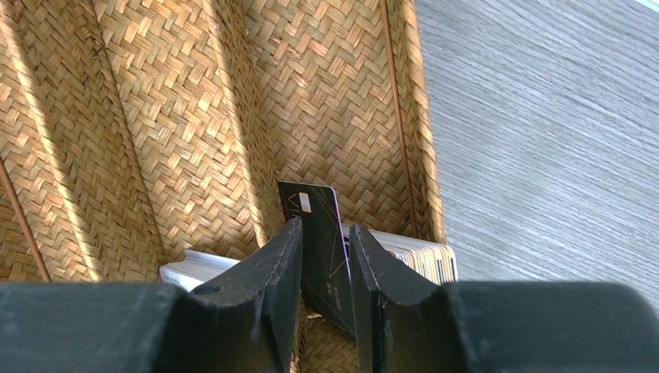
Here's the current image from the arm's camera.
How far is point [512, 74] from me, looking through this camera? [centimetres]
Approx. 19.8 cm.
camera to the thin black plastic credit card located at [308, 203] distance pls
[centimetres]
Approx. 17.8 cm.
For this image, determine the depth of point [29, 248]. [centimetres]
Approx. 21.6 cm.
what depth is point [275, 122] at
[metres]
Approx. 0.199 m.
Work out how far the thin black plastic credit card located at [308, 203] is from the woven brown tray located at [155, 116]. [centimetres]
Approx. 10.7 cm.
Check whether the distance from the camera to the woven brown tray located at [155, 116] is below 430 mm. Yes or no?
Yes.
